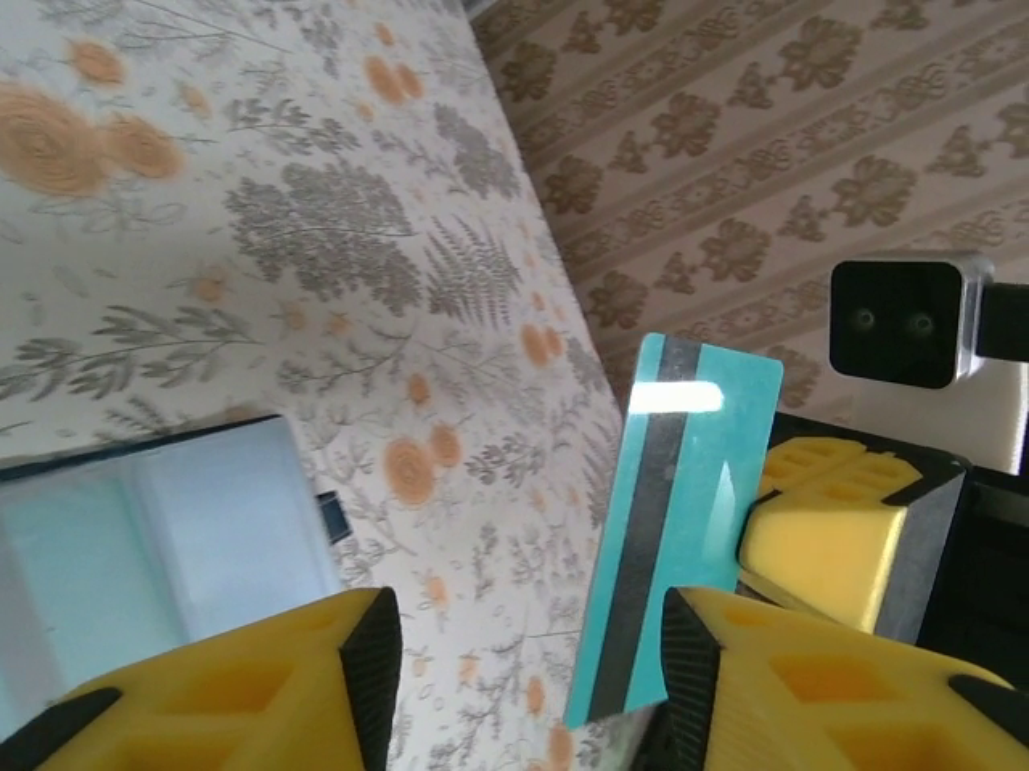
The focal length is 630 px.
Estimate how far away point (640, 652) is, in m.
0.140
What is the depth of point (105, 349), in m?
0.234
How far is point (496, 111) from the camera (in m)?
0.646
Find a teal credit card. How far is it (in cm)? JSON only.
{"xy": [701, 400], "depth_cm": 13.7}
